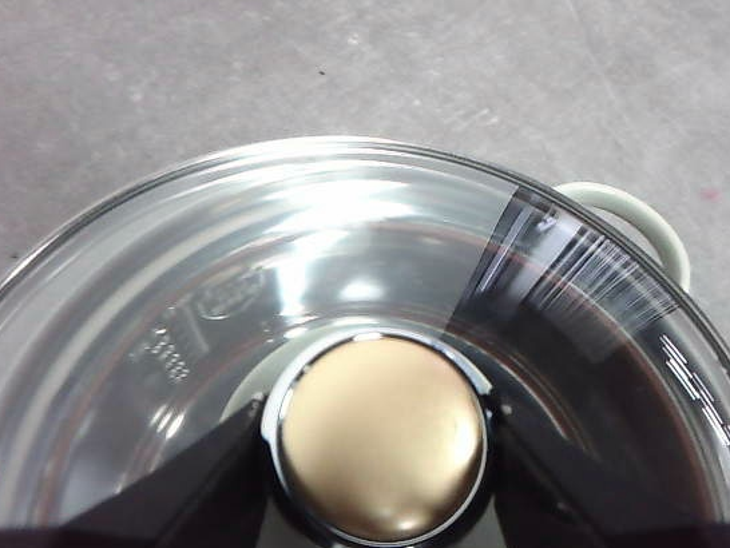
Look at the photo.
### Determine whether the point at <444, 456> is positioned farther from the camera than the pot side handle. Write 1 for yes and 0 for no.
0

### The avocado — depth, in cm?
I can't find the avocado in this picture.

